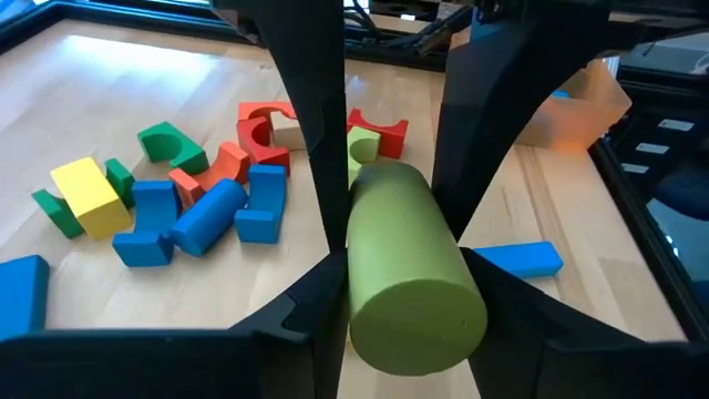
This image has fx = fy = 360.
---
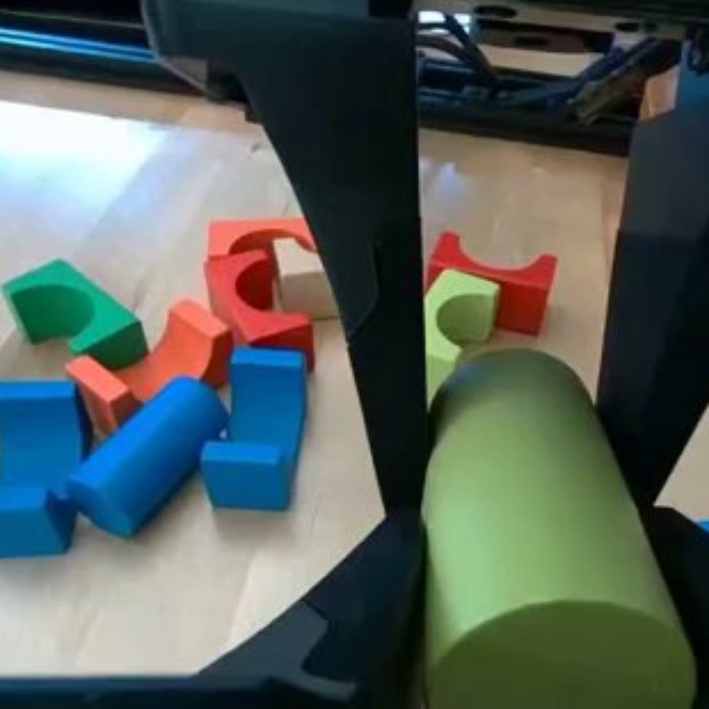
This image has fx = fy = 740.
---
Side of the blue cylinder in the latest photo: left.
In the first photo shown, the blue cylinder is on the left.
